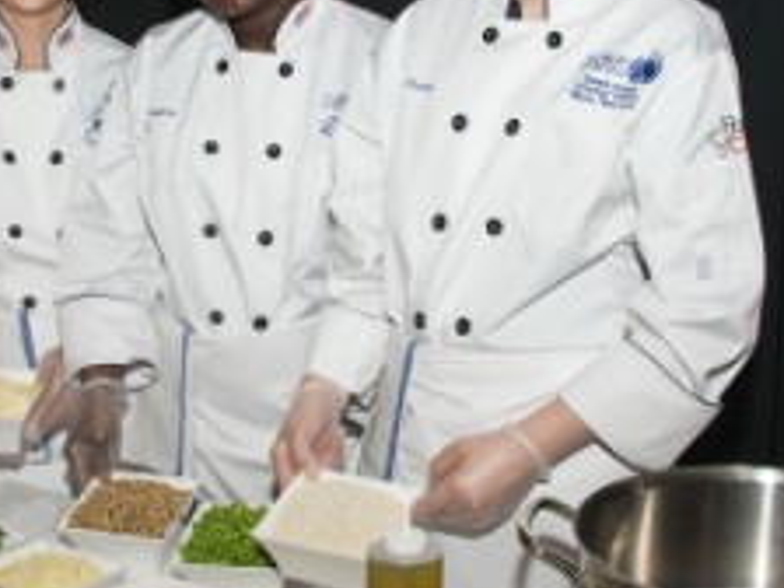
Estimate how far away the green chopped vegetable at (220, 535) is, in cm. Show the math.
Edges: (180, 560), (271, 560)
Actual size ≈ 10.4 cm
Size in the image = 271 − 180 = 91 px
Focal length ≈ 1260 px
Distance = focal length × actual size ÷ size in the image = 1260 × 10.4 ÷ 91 = 144.0 cm
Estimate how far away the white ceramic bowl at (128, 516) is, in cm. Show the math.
Edges: (72, 504), (177, 542)
Actual size ≈ 13.1 cm
Size in the image = √((177 − 72)² + (542 − 504)²) = 112 px
Distance = focal length × actual size ÷ size in the image = 1260 × 13.1 ÷ 112 = 147.4 cm
